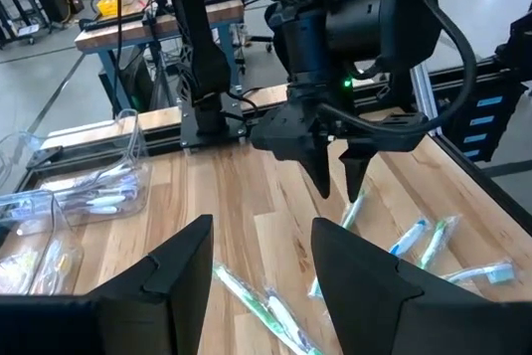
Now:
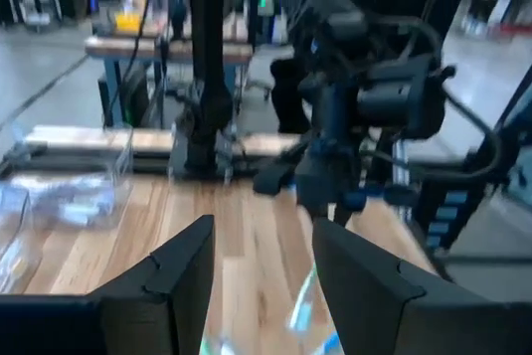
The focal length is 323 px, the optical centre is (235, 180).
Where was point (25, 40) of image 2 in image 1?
[22, 54]
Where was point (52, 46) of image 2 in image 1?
[48, 53]
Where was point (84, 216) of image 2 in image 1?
[112, 205]
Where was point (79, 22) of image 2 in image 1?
[67, 24]
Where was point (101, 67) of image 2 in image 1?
[98, 60]
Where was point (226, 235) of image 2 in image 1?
[252, 193]
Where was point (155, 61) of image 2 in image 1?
[149, 41]
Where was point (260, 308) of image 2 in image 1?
[299, 257]
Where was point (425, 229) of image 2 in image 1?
[460, 145]
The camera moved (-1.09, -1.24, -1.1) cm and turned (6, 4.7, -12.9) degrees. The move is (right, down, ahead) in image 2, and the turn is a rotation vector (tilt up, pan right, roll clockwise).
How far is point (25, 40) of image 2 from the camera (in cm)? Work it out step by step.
Same point in image 1: (22, 54)
Lens distortion: small
With the camera's turn undone = (22, 54) rotated by (-6, -4.7, 12.9) degrees = (23, 39)
Shift in x = 23 - 25 = -2 px, too small to triangulate
Depth ~ 449.5 cm
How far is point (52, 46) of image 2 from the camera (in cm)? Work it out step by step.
Same point in image 1: (48, 53)
Lens distortion: small
With the camera's turn undone = (48, 53) rotated by (-6, -4.7, 12.9) degrees = (50, 44)
Shift in x = 50 - 52 = -2 px, too small to triangulate
Depth ~ 437.1 cm
